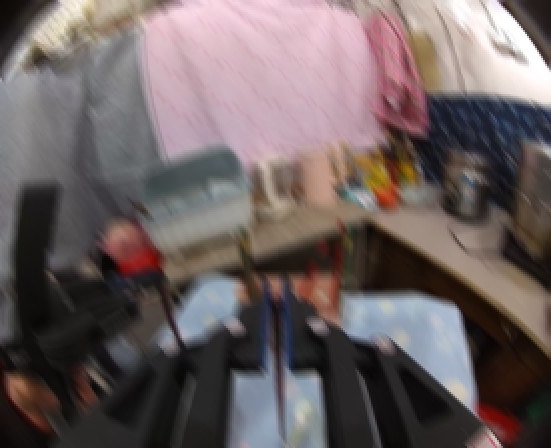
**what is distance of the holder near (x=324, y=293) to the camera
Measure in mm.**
382 millimeters

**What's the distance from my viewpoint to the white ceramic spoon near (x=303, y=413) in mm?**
257 millimeters

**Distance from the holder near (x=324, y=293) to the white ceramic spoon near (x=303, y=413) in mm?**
229 millimeters

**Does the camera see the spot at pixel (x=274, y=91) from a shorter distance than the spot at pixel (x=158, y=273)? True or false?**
False

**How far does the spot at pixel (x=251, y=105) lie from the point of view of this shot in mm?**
795 millimeters

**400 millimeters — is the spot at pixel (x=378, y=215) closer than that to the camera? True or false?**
False

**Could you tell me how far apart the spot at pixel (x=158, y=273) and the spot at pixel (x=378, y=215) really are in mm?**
799 millimeters

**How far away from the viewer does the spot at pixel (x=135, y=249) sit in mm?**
725 millimeters

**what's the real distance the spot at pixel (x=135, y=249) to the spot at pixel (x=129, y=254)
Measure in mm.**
34 millimeters

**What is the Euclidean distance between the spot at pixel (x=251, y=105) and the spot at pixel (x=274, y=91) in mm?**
134 millimeters

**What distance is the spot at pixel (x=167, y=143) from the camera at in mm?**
760 millimeters

